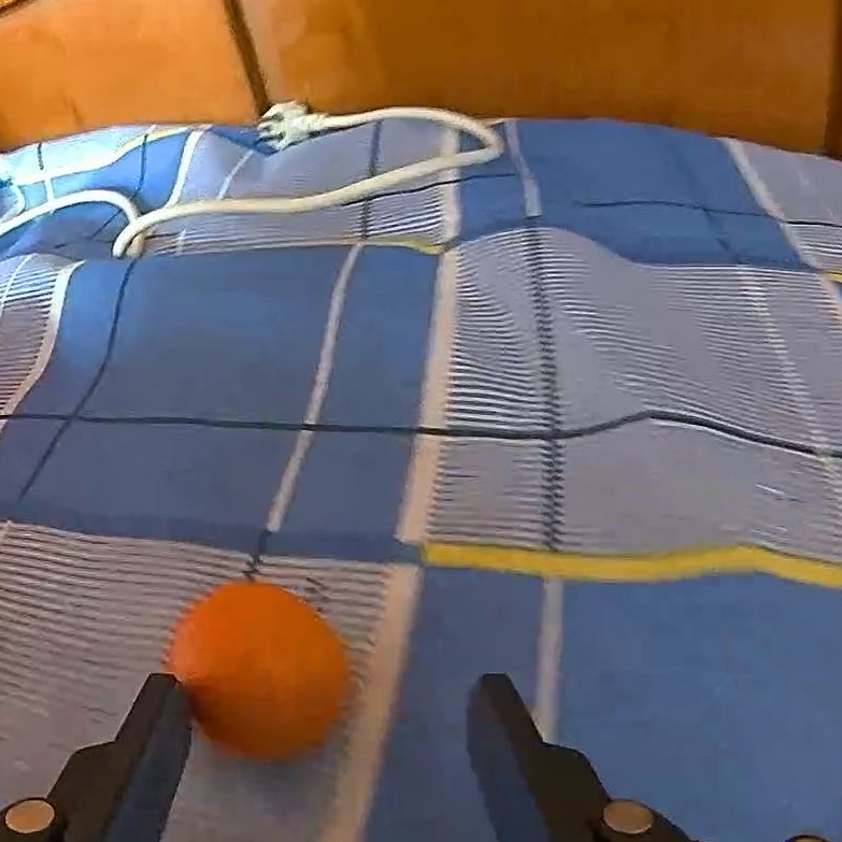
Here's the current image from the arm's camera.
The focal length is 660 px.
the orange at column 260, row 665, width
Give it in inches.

1.4 in.

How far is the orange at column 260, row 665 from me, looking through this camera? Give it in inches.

4.8 in.

